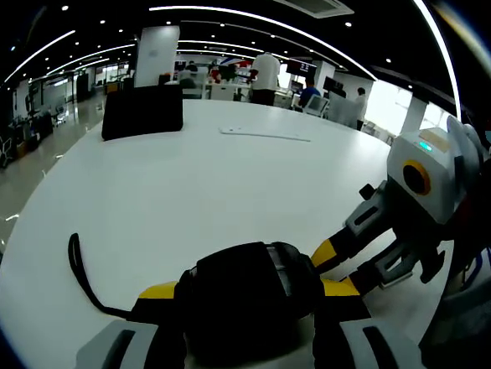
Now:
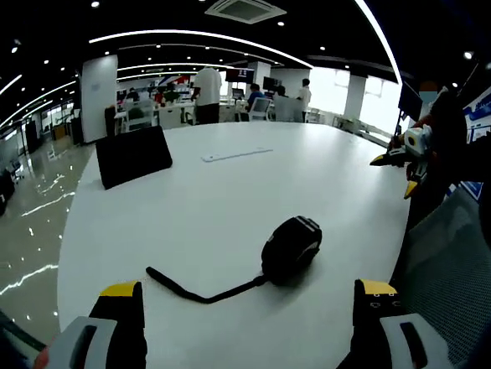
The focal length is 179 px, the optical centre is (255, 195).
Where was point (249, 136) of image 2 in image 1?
[289, 122]
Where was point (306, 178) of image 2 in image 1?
[341, 183]
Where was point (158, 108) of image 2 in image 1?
[212, 83]
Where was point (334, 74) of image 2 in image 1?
[397, 91]
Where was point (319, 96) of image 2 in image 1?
[378, 111]
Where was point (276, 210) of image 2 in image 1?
[277, 216]
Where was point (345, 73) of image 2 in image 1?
[407, 93]
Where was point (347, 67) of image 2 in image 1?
[410, 87]
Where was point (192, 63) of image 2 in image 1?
[256, 49]
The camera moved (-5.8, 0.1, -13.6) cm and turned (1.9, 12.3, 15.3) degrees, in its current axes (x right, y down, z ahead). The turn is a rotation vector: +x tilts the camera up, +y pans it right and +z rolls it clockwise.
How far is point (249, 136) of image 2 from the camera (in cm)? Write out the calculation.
Match in image 1: (289, 122)
Lens distortion: too large to triangulate
Estimated depth: about 86.3 cm
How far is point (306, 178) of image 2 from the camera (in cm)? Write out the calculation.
Match in image 1: (341, 183)
Lens distortion: too large to triangulate
Estimated depth: about 51.6 cm
